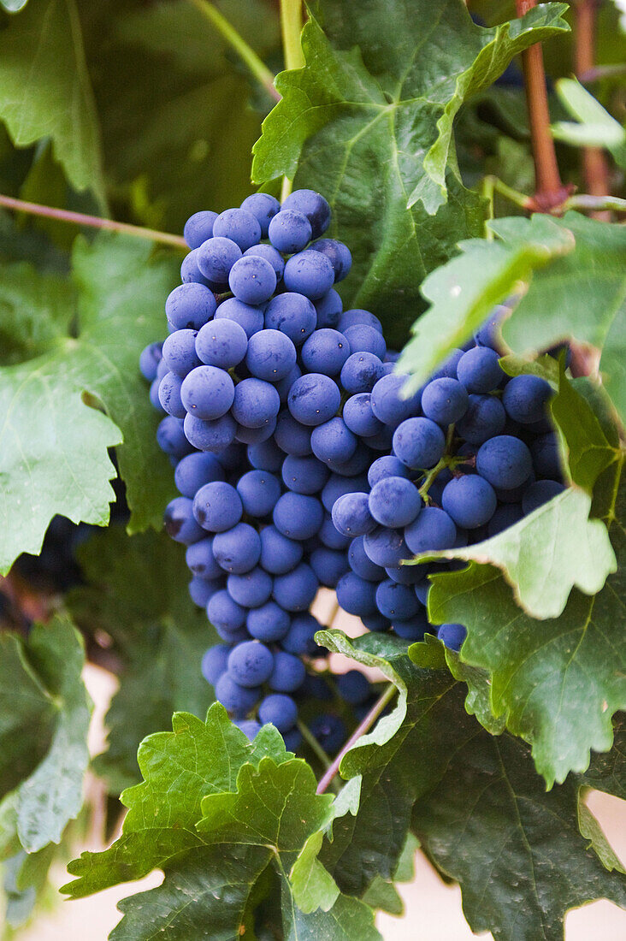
Q: How much is the width of the bunch of grapes?
A. 4.5 inches
B. 17.8 inches
C. 9.0 inches
D. 35.2 inches
A: A.
Q: will need to grip the vine stem at [356, 736], how wide is it
(Unit: inches)
A: 0.1 inches
Q: Tell me how long the bunch of grapes is, end to end.
A. 3.3 inches
B. 6.7 inches
C. 4.7 inches
A: B.
Q: Length of the straight line joining the vine leaf at [547, 655] and the vine stem at [356, 736]?
A. 6.0 inches
B. 3.2 inches
C. 11.3 inches
A: B.
